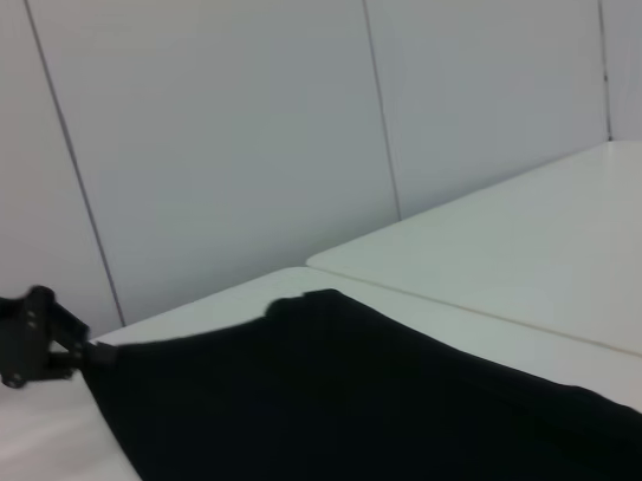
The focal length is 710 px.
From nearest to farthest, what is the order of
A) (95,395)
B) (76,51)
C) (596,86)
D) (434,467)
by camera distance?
(434,467) < (95,395) < (76,51) < (596,86)

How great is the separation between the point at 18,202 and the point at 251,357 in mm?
329

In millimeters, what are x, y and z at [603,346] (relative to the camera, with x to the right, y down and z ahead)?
(196, 74, 502)

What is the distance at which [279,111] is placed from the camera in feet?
2.840

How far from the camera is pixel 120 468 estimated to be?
48.2 centimetres

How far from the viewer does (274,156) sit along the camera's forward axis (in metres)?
0.874

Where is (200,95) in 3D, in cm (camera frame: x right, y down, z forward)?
(-13.7, -16.6, 81.8)

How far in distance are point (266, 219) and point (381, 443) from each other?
48.1cm

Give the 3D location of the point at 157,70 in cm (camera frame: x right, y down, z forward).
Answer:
(-17.9, -18.7, 79.1)

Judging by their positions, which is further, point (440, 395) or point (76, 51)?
point (76, 51)

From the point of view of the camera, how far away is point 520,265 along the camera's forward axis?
69.3 cm

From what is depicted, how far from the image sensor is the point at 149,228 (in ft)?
2.687

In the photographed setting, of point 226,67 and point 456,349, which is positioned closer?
point 456,349

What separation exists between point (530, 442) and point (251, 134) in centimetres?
54.5

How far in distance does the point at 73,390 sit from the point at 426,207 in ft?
1.783

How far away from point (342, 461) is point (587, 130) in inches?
32.73

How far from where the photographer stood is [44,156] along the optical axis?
754 millimetres

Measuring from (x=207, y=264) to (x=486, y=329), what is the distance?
0.398m

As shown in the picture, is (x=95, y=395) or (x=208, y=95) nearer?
(x=95, y=395)

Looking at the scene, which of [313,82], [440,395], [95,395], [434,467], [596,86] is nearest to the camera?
[434,467]

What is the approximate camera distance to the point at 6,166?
739 millimetres

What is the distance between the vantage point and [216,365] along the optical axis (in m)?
0.595

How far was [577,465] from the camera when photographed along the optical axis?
38.1 cm
